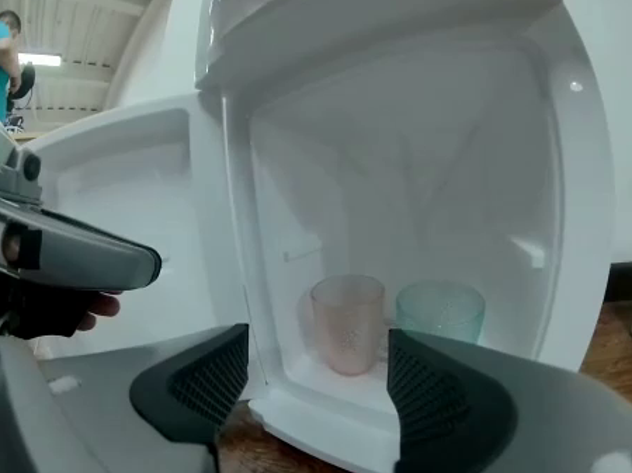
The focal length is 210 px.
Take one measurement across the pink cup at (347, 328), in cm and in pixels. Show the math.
Physical size ≈ 11.4 cm
Opposite edges: (347, 275), (347, 374)
Apparent size = 374 - 275 = 99 px
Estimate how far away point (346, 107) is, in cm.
28.8
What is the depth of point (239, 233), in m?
0.20
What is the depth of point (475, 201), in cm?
22.9
